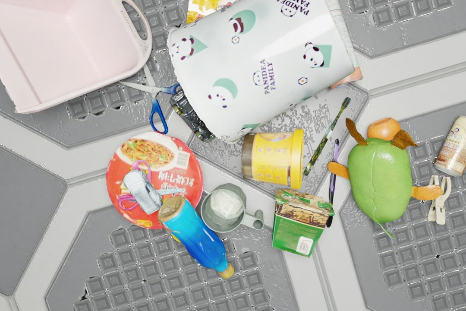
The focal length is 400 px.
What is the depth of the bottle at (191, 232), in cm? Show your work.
Opposite edges: (165, 201), (231, 276)
True size ≈ 19.8 cm
Size in pixels = sqrt((231 - 165)^2 + (276 - 201)^2) = 100 px
Distance = focal length * true size / size in pixels = 400 * 19.8 / 100 = 79.2 cm
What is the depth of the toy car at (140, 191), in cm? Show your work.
Opposite edges: (128, 172), (157, 210)
True size ≈ 9.1 cm
Size in pixels = sqrt((157 - 128)^2 + (210 - 172)^2) = 48 px
Distance = focal length * true size / size in pixels = 400 * 9.1 / 48 = 75.8 cm
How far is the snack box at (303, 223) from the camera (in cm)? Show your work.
Opposite edges: (275, 197), (334, 214)
True size ≈ 12.3 cm
Size in pixels = sqrt((334 - 275)^2 + (214 - 197)^2) = 61 px
Distance = focal length * true size / size in pixels = 400 * 12.3 / 61 = 80.7 cm
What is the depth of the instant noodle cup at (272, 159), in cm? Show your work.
Opposite edges: (241, 159), (302, 159)
True size ≈ 12.2 cm
Size in pixels = 302 - 241 = 61 px
Distance = focal length * true size / size in pixels = 400 * 12.2 / 61 = 80.0 cm
